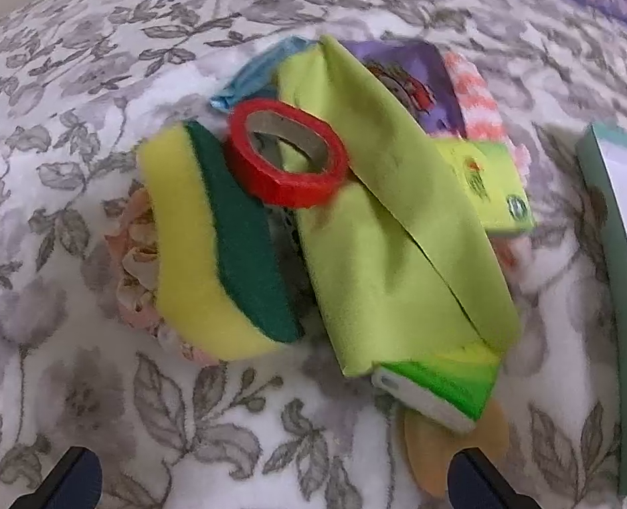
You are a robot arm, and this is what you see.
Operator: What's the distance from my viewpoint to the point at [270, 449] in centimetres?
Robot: Close to 17.0 centimetres.
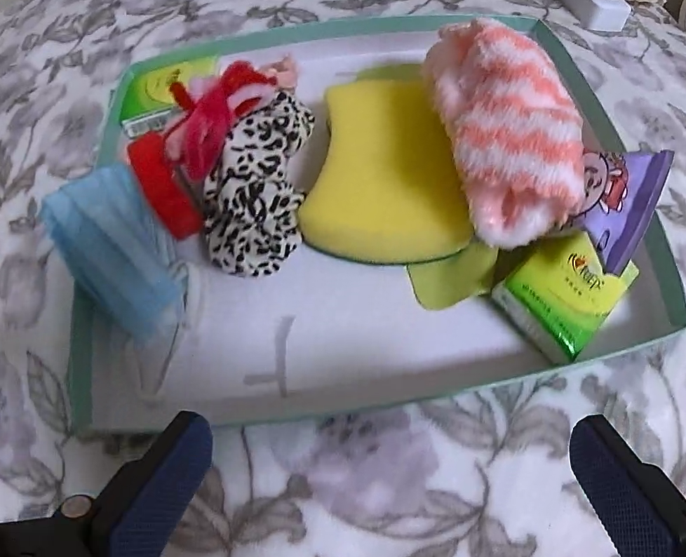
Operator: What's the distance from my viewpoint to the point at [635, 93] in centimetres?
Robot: Close to 25.6 centimetres.
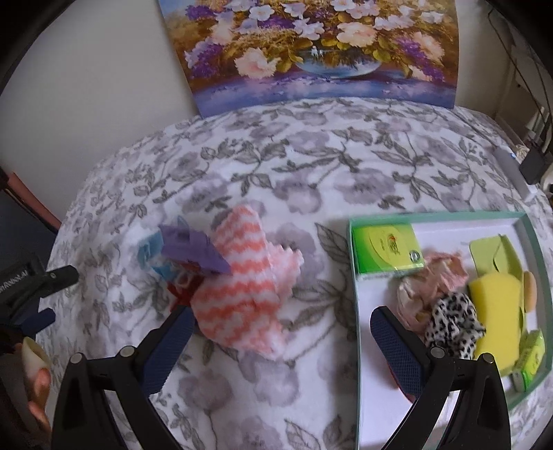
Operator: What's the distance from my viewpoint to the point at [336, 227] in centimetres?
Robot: Close to 22.0 centimetres.
